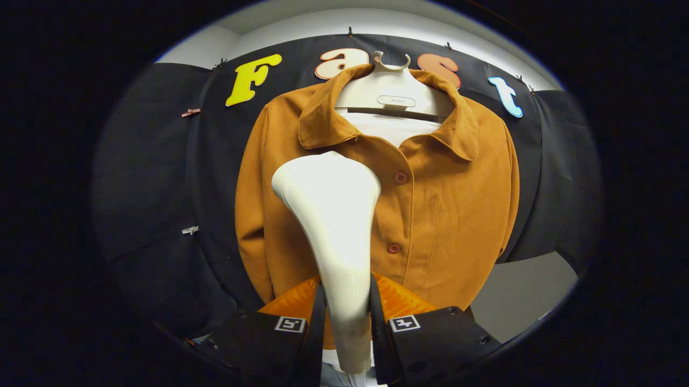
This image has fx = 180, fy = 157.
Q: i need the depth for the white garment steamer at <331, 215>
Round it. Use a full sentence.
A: The depth at the white garment steamer at <331, 215> is 12 centimeters.
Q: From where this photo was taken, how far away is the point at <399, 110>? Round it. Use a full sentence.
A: Seen from the camera, the point at <399, 110> lies at a depth of 19 centimeters.
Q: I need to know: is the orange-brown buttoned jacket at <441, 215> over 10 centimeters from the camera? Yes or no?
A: yes
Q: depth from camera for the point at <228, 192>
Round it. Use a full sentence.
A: The depth of the point at <228, 192> is 66 centimeters.
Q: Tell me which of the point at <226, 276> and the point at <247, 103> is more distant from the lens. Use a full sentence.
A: Looking at the point at <226, 276> and the point at <247, 103>, the one further back is the point at <226, 276>.
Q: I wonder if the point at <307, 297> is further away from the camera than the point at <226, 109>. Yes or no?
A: no
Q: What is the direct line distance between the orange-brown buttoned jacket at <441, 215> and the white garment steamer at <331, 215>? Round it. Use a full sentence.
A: The actual distance between the orange-brown buttoned jacket at <441, 215> and the white garment steamer at <331, 215> is close to 15 centimeters.
